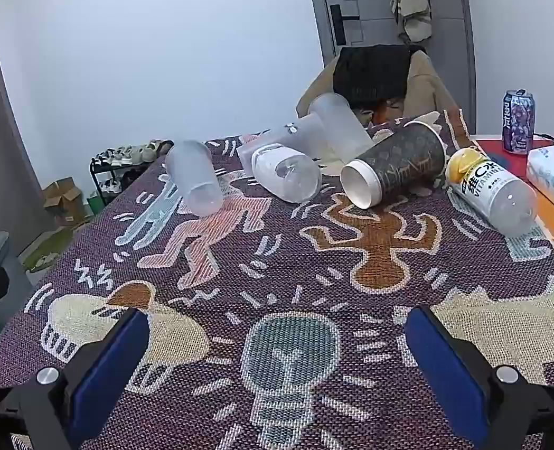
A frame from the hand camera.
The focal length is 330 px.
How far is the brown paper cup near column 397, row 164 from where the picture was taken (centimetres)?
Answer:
37.9 centimetres
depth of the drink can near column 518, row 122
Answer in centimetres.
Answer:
43.4 centimetres
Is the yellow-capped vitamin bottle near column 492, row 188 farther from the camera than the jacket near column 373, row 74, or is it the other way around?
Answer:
the jacket
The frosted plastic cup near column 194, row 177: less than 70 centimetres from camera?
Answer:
yes
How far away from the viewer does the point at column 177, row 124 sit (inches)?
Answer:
77.5 inches
